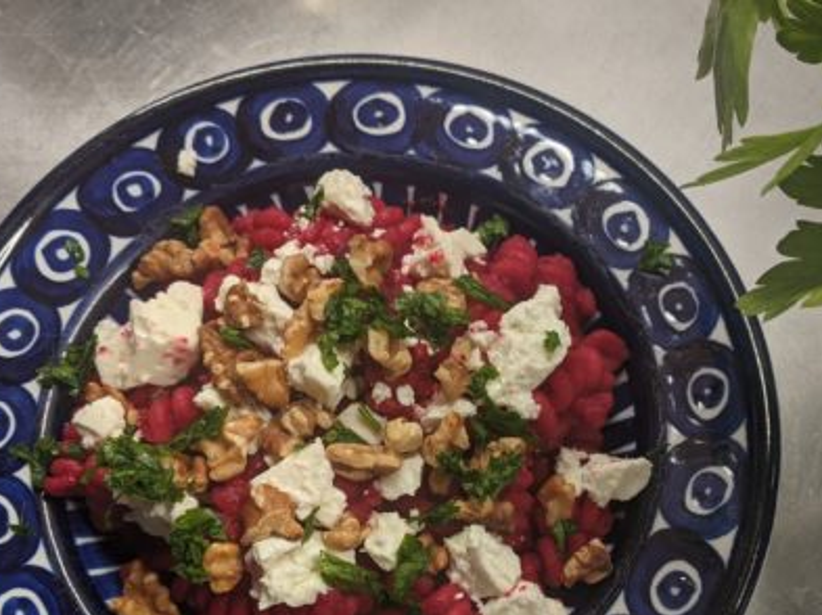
The length of the crumbled feta cheese at pixel x=528, y=350 is what in cm? Answer in JSON. -> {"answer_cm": 3.8}
Judging by the image, how wide do you think the crumbled feta cheese at pixel x=528, y=350 is in cm? Answer in JSON. -> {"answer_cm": 2.6}
I'm curious how wide the chopped parsley at pixel x=139, y=469 is. In cm, please. Answer in JSON. -> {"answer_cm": 1.7}
The length of the chopped parsley at pixel x=139, y=469 is what in cm? Answer in JSON. -> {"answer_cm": 2.8}
